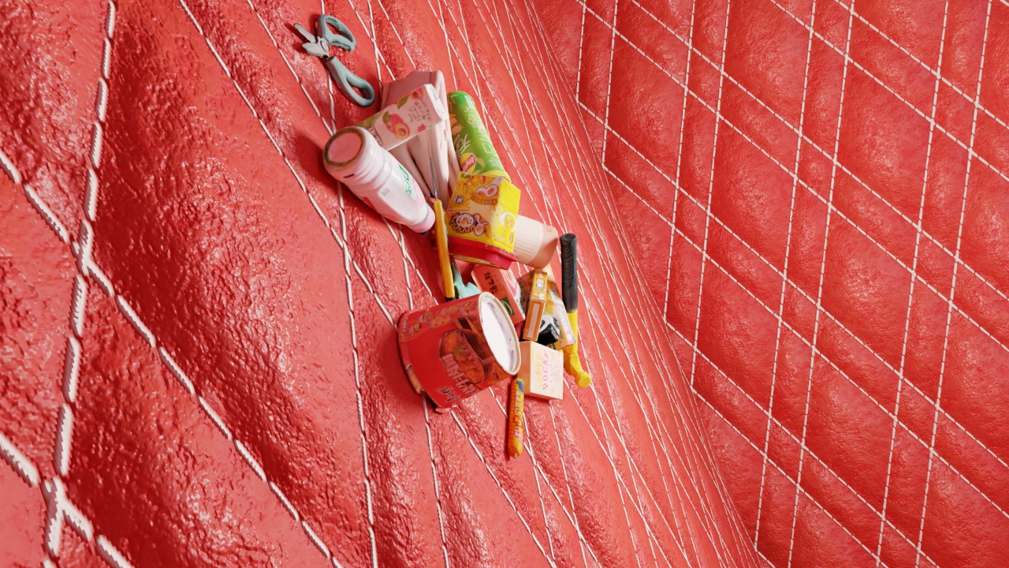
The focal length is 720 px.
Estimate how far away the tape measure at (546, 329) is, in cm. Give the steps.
Edge pixels: (552, 316), (545, 346)
Physical size across the line of sight ≈ 5.4 cm
Size in pixels = √((552 - 545)² + (346 - 316)²) = 31 px
Distance = focal length · physical size / size in pixels = 720 · 5.4 / 31 = 125.4 cm
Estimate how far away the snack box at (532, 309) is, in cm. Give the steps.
Edge pixels: (541, 268), (530, 341)
Physical size across the line of sight ≈ 12.6 cm
Size in pixels = √((541 - 530)² + (341 - 268)²) = 74 px
Distance = focal length · physical size / size in pixels = 720 · 12.6 / 74 = 122.6 cm
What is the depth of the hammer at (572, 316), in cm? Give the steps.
Edge pixels: (564, 234), (579, 387)
Physical size across the line of sight ≈ 28.5 cm
Size in pixels = √((579 - 564)² + (387 - 234)²) = 154 px
Distance = focal length · physical size / size in pixels = 720 · 28.5 / 154 = 133.2 cm
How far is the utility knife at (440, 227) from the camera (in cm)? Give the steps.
Edge pixels: (431, 155), (449, 301)
Physical size across the line of sight ≈ 20.7 cm
Size in pixels = √((449 - 431)² + (301 - 155)²) = 147 px
Distance = focal length · physical size / size in pixels = 720 · 20.7 / 147 = 101.4 cm
